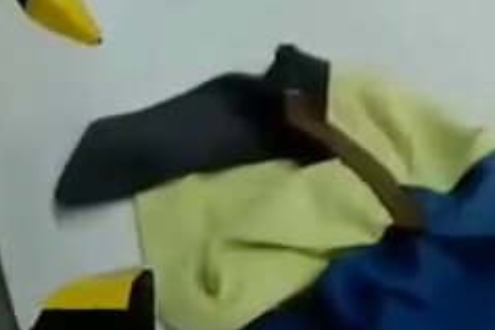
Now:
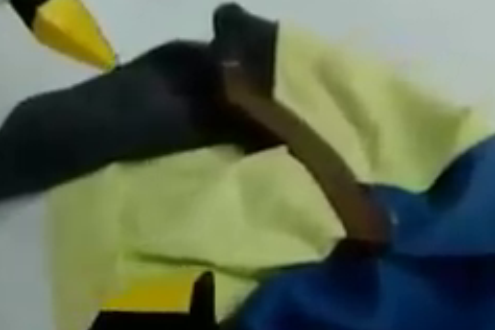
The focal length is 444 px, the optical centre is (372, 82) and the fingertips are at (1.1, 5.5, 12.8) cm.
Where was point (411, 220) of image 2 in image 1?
[441, 211]
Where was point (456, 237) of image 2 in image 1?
[474, 223]
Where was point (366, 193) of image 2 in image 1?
[406, 192]
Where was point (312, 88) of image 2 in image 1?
[357, 112]
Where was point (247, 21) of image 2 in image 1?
[303, 59]
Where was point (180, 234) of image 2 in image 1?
[257, 227]
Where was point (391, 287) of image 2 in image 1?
[428, 260]
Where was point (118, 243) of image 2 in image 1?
[205, 235]
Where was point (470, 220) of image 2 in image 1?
[484, 211]
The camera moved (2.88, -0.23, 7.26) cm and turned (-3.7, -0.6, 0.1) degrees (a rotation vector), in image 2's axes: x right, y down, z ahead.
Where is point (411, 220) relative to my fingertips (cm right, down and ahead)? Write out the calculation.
Same point in image 1: (441, 211)
Lens distortion: small
With the camera's turn undone = (441, 211) rotated by (3.7, 0.6, -0.1) degrees = (445, 181)
Shift in y = 181 - 220 = -39 px
Pixels from centre = 181 - 82 = 99 px
Depth = (focal length * move down - pixels from centre * move ahead) / shift = (444 * (-0.23) - 99 * 7.26) / (-39) = (-102.12 - 718.74) / (-39) = -820.86 / (-39) = 21.0 cm
Right of the camera: about 1.9 cm
Down from the camera: about 6.8 cm
Offset = (right, down, depth) - fingertips = (1.9, 6.8, 21.0) - (1.1, 5.5, 12.8) = (0.8, 1.3, 8.2) cm
Would closing now pinch that exact spot? no
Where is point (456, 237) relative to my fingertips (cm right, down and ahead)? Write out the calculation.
Same point in image 1: (474, 223)
Lens distortion: small
With the camera's turn undone = (474, 223) rotated by (3.7, 0.6, -0.1) degrees = (477, 192)
Shift in y = 192 - 237 = -45 px
Pixels from centre = 192 - 82 = 110 px
Depth = (focal length * move down - pixels from centre * move ahead) / shift = (444 * (-0.23) - 110 * 7.26) / (-45) = (-102.12 - 798.6) / (-45) = -900.72 / (-45) = 20.0 cm
Right of the camera: about 4.0 cm
Down from the camera: about 7.4 cm
Offset = (right, down, depth) - fingertips = (4.0, 7.4, 20.0) - (1.1, 5.5, 12.8) = (2.9, 1.9, 7.2) cm
Would closing now pinch that exact spot? no
